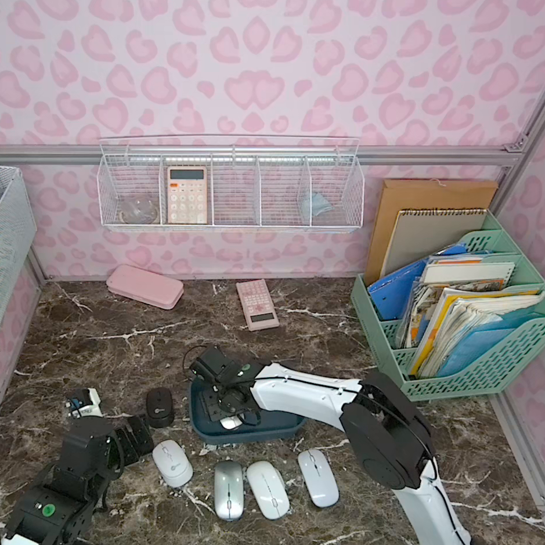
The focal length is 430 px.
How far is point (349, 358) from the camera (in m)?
1.056
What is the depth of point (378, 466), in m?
0.549
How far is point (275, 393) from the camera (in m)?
0.656
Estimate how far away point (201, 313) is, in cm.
115.3
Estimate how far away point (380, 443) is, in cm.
53.6
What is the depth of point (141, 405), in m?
0.980
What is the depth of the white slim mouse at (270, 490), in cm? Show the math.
Endpoints: (261, 461), (280, 520)
True span ≈ 11.5 cm
Span in pixels = √((280 - 261)² + (520 - 461)²) = 62 px
Depth = focal length × true span / span in pixels = 430 × 11.5 / 62 = 79.8 cm
